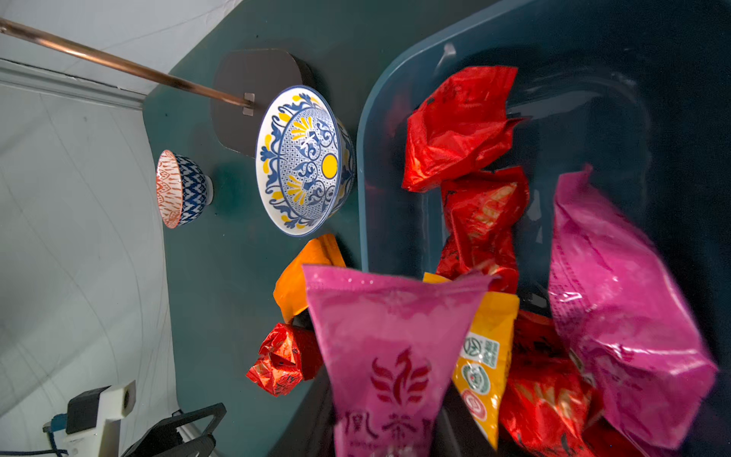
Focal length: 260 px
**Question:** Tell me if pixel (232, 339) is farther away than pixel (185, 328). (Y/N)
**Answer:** N

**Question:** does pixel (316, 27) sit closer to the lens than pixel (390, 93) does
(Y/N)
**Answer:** N

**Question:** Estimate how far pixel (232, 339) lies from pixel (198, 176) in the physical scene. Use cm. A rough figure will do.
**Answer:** 26 centimetres

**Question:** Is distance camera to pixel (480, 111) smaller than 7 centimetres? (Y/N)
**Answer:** N

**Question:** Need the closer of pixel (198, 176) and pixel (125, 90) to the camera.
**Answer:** pixel (198, 176)

